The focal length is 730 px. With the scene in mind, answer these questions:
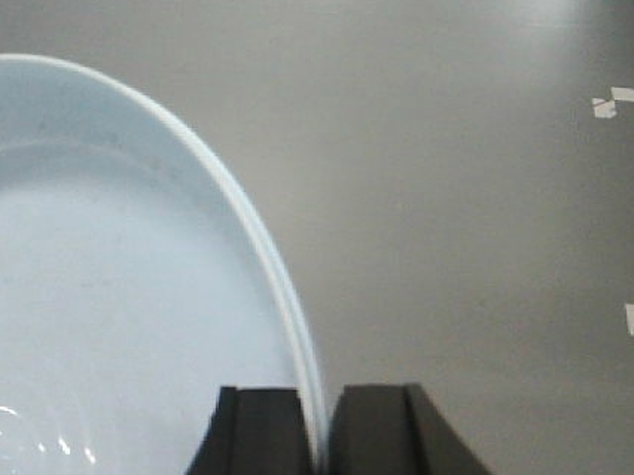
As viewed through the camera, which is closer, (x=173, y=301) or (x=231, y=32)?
(x=173, y=301)

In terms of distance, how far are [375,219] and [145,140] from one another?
1272mm

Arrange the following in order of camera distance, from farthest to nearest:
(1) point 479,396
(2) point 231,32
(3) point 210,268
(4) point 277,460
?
(2) point 231,32 > (1) point 479,396 > (3) point 210,268 > (4) point 277,460

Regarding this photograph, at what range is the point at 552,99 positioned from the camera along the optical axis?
2.01m

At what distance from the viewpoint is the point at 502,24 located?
2.96 meters

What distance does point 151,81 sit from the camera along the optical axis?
2.10 meters

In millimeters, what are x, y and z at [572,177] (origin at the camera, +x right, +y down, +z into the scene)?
(524, -123, 1520)

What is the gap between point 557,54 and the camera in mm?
2383

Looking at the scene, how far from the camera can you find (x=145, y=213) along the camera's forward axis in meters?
0.16

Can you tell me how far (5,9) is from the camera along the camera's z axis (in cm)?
249.1

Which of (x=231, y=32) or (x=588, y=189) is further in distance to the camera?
(x=231, y=32)

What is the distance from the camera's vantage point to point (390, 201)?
1.47m

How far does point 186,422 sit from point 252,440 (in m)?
0.06

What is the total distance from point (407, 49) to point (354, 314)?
1.42m

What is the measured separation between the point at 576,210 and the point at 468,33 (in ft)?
5.19

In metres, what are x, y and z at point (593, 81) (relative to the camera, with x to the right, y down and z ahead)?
(0.703, -0.399, 1.890)

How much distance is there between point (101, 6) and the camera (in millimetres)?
2149

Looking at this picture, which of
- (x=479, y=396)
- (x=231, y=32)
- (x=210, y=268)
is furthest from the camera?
(x=231, y=32)

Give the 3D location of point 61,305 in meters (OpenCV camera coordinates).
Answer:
(-0.056, 0.015, 0.162)

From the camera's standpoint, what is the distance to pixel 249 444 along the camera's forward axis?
97mm

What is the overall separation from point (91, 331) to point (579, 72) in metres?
2.07

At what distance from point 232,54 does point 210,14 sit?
5.74 inches
